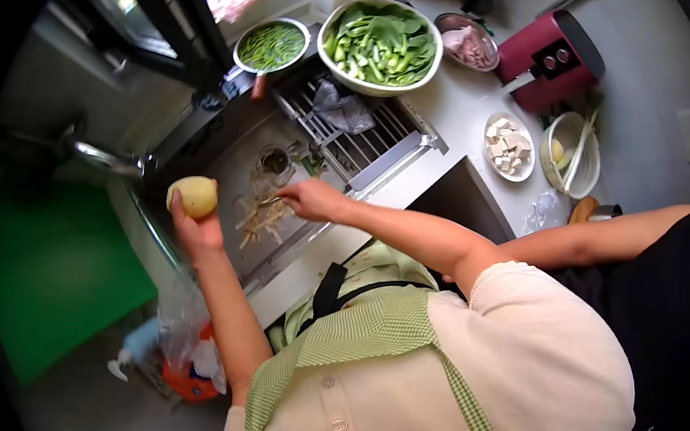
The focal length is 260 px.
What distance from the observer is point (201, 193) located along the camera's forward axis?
1.142ft

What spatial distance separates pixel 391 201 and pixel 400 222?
0.729 ft

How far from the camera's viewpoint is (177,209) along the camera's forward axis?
0.317 metres

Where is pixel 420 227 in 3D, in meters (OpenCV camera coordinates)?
(0.100, 0.016, 0.332)

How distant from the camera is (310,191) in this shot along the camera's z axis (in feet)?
1.300

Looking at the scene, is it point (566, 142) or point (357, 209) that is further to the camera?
point (566, 142)

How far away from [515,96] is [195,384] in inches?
44.30

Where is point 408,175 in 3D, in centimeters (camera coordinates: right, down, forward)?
(14.3, -9.3, 56.8)

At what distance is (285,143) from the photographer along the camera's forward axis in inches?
28.81

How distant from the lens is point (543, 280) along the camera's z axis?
0.169 metres

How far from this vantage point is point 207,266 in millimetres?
325

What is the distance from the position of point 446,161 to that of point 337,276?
15.02 inches

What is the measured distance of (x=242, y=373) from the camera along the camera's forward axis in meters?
0.287

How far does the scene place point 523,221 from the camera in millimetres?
594

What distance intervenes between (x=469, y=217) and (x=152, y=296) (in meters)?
0.978

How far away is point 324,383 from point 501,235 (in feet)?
2.318

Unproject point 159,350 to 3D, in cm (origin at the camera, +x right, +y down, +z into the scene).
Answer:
(-44.2, 29.7, 41.6)

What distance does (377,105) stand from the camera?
0.616 metres

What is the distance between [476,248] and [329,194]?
0.223 meters
